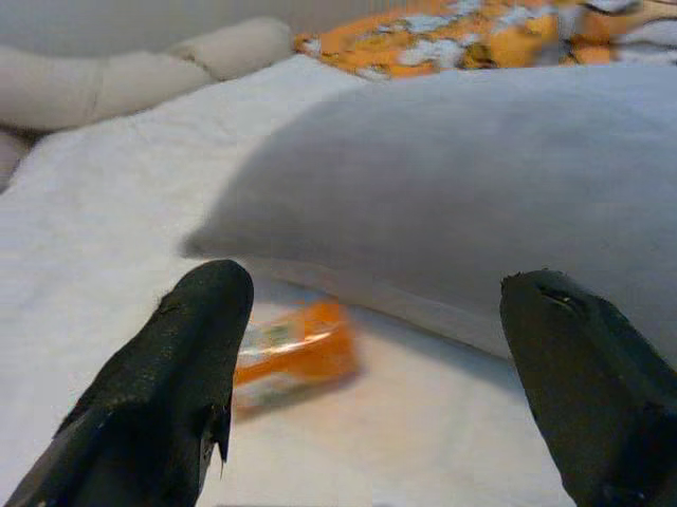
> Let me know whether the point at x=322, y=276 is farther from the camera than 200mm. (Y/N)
Y.
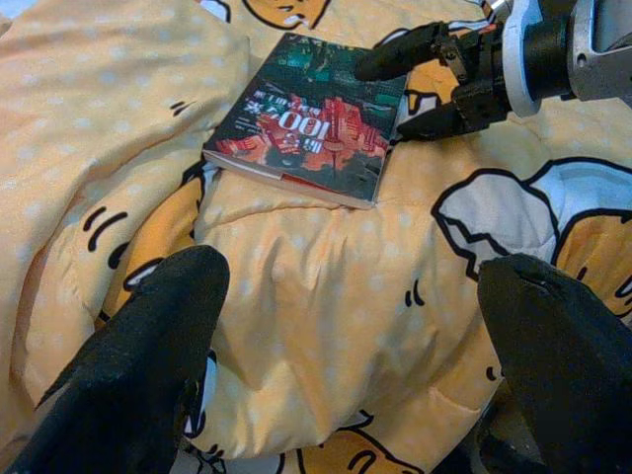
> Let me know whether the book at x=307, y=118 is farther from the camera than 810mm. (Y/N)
N.
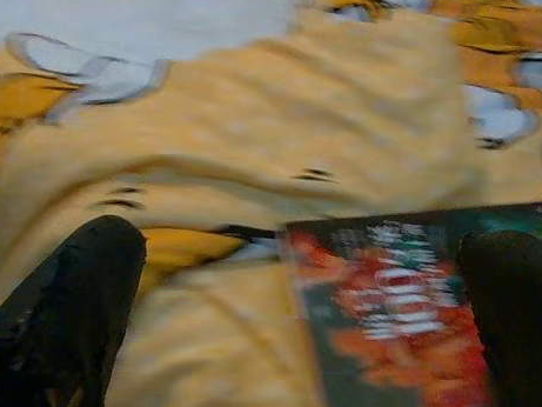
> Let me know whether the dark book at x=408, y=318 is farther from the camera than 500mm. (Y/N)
N.
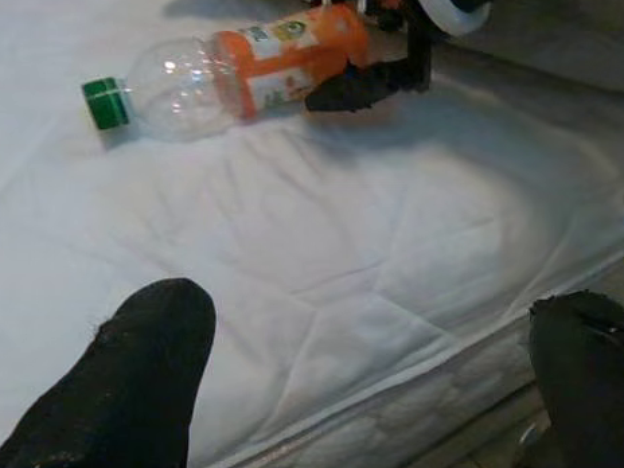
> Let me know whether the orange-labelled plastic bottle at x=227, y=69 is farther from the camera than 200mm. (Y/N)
Y.
